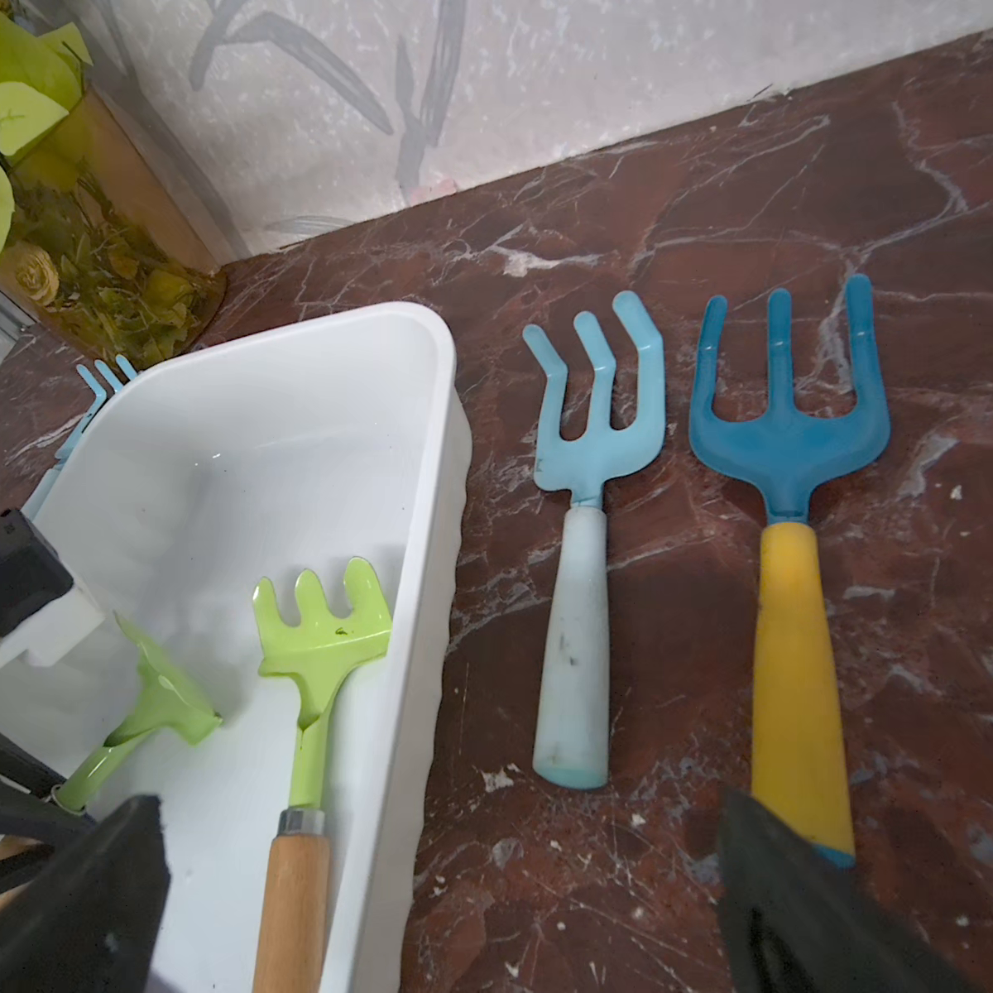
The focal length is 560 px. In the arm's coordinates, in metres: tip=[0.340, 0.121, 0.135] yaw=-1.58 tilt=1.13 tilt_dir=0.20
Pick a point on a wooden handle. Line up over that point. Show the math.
Wooden handle: pixel (290, 957)
Going straight down, the gripper lands at: (590, 877)
Error right in the picture ≈ -0.101 m
Error up in the picture ≈ -0.022 m
Picture right, in the arm's axes = (cos(yaw), sin(yaw)) = (cos(-1.58), sin(-1.58)) = (-0.009, -1.000)
Picture up, in the arm's axes = (-sin(yaw), cos(yaw)) = (1.000, -0.009)
Move = error right · picture right + error up · picture up = -0.101 · (-0.009, -1.000) + (-0.022) · (1.000, -0.009) = (-0.021, 0.101) m
New position = tip + move = (0.340, 0.121) + (-0.021, 0.101) = (0.319, 0.222) m
Length of the move = √((-0.021)² + 0.101²) = 0.103 m
Lined up before the move (within 0.02 m)? 0.103 ≥ 0.02, so no
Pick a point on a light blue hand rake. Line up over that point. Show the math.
Light blue hand rake: pixel (610, 453)
Going straight down, the gripper lands at: (590, 877)
Error right in the picture ≈ 0.036 m
Error up in the picture ≈ 0.154 m
Picture right, in the arm's axes = (cos(yaw), sin(yaw)) = (cos(-1.58), sin(-1.58)) = (-0.009, -1.000)
Picture up, in the arm's axes = (-sin(yaw), cos(yaw)) = (1.000, -0.009)
Move = error right · picture right + error up · picture up = 0.036 · (-0.009, -1.000) + 0.154 · (1.000, -0.009) = (0.154, -0.037) m
New position = tip + move = (0.340, 0.121) + (0.154, -0.037) = (0.494, 0.084) m
Length of the move = √(0.154² + (-0.037)²) = 0.158 m
Lined up before the move (within 0.02 m)? 0.158 ≥ 0.02, so no
